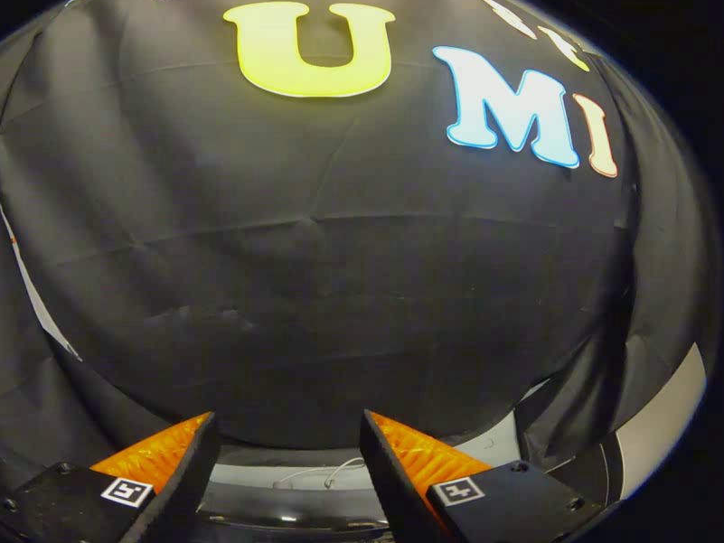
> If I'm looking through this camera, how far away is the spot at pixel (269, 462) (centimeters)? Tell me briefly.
Around 80.5 centimeters.
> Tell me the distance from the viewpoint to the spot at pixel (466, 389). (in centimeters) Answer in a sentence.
I'd say 88.4 centimeters.
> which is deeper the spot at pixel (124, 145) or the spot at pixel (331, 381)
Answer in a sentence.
It's the spot at pixel (331, 381).
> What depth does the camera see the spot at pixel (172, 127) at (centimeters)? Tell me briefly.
Roughly 38.2 centimeters.
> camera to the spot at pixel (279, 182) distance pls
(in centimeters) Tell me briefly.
Roughly 50.3 centimeters from the viewpoint.
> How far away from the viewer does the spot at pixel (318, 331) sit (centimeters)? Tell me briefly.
64.6 centimeters.
